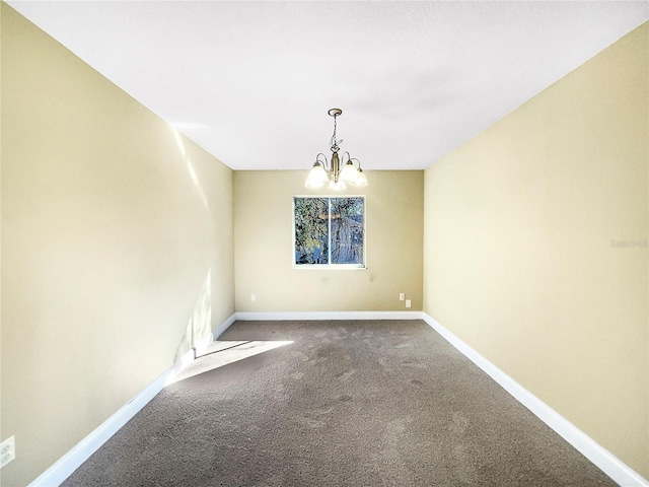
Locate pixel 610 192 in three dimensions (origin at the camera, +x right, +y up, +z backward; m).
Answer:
(1.65, 0.30, -1.68)

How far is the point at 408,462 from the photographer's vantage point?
70.1 inches

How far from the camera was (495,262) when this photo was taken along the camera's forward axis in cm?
282

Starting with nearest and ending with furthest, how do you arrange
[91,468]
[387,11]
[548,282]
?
[387,11] < [91,468] < [548,282]

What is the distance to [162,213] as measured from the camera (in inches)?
106

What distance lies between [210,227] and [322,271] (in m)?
1.89

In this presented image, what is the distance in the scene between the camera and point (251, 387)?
268 cm

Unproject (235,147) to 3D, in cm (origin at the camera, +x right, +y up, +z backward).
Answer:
(-107, 115, -350)

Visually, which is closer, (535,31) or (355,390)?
(535,31)

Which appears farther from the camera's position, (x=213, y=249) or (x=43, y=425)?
(x=213, y=249)

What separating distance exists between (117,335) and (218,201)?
2.37 metres

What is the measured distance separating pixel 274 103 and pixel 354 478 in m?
2.61

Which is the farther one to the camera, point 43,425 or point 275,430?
point 275,430

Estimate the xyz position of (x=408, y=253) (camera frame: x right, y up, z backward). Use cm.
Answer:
(138, -16, -479)

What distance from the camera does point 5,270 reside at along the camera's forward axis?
4.49 feet

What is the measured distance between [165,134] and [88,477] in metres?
2.61

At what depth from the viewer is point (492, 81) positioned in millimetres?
2029

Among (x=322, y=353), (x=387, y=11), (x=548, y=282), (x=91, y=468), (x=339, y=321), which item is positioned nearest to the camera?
(x=387, y=11)

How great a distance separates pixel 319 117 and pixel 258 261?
2836mm

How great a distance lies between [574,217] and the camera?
6.32 feet

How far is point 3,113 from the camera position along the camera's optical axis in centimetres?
137

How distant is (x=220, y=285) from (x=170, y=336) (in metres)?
1.38

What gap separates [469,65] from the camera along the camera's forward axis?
183cm
